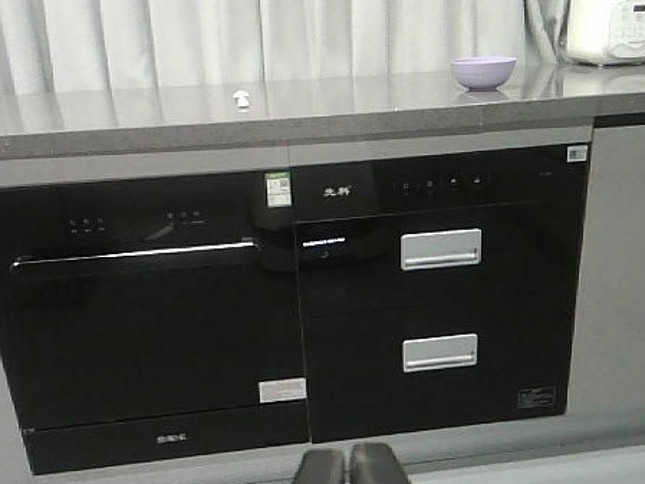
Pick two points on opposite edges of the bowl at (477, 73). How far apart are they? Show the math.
True size: about 11.7 cm
Opposite edges: (453, 73), (512, 73)
Apparent size = 512 - 453 = 59 px
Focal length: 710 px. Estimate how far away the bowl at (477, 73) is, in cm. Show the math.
Distance = focal length * true size / apparent size = 710 * 11.7 / 59 = 140.8 cm
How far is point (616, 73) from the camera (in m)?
1.631
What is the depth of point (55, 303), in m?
1.358
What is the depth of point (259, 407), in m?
1.524
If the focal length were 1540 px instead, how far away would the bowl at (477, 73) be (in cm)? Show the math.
Distance = focal length * true size / apparent size = 1540 * 11.7 / 59 = 305.4 cm
